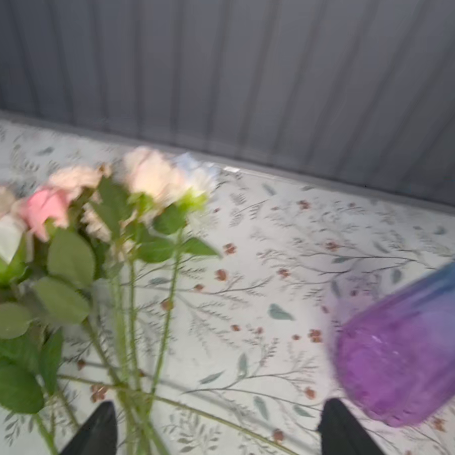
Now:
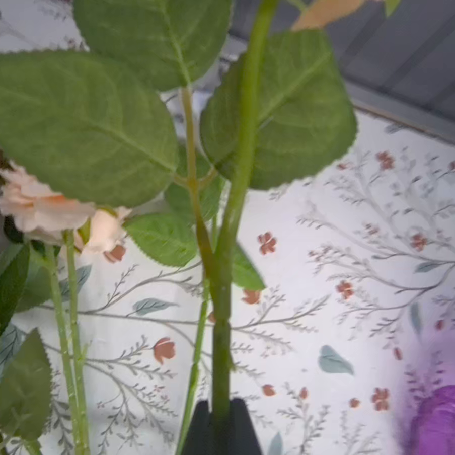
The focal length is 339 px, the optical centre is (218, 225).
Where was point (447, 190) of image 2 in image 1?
[349, 218]
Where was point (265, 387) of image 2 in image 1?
[233, 326]
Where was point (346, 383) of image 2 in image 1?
[289, 325]
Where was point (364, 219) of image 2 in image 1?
[292, 235]
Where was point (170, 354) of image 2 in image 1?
[171, 306]
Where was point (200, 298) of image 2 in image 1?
[188, 277]
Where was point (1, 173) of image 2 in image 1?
[84, 206]
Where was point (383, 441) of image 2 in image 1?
[320, 361]
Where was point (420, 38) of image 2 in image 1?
[308, 137]
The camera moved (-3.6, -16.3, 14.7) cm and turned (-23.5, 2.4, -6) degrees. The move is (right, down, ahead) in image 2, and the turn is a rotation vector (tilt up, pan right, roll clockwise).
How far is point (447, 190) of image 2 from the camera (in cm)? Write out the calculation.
Match in image 1: (349, 218)
Lens distortion: small
Corrected for the turn = (349, 218) rotated by (23.5, -2.4, 6) degrees = (351, 86)
Shift in y = 86 - 190 = -104 px
Pixels from centre = 86 - 225 = -139 px
Depth = (focal length · move down - pixels from centre · move ahead) / shift = (339 · (-16.3) - (-139) · 14.7) / (-104) = (-5525.7 - (-2043.3)) / (-104) = -3482.4 / (-104) = 33.5 cm
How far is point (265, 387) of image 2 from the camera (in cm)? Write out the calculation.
Match in image 1: (233, 326)
Lens distortion: small, but non-square pixels can throw off triangulation
Depth ≈ 24.4 cm
